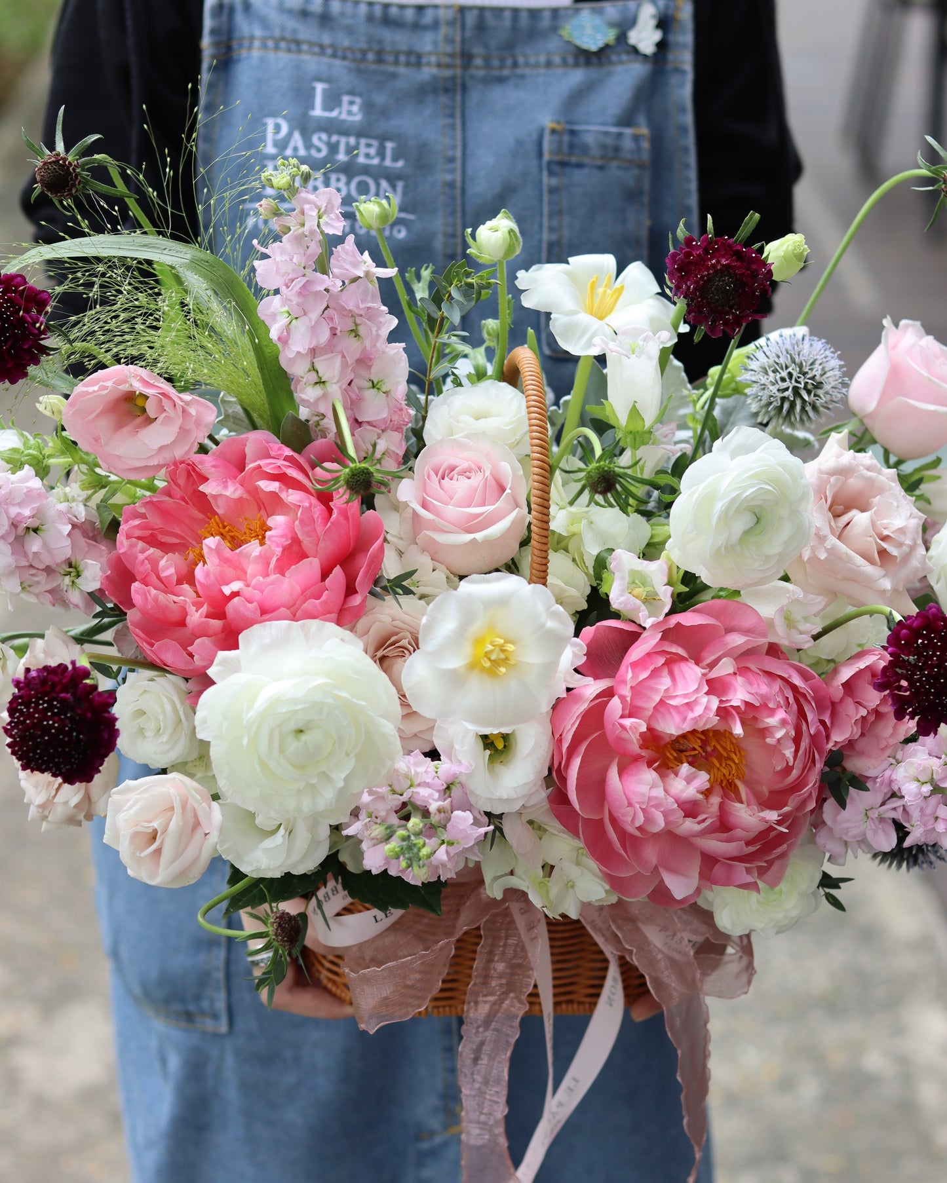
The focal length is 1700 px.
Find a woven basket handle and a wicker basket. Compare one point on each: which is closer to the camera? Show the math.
Woven basket handle: pixel (537, 454), depth ≈ 80.3 cm
Wicker basket: pixel (563, 933), depth ≈ 97.8 cm
Compare the depths: 80.3 < 97.8
Closer: woven basket handle
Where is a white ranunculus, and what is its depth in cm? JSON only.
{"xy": [299, 722], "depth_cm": 75.3}
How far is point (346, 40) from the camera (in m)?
1.19
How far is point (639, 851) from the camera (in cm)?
82.3
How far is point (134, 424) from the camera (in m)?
0.82
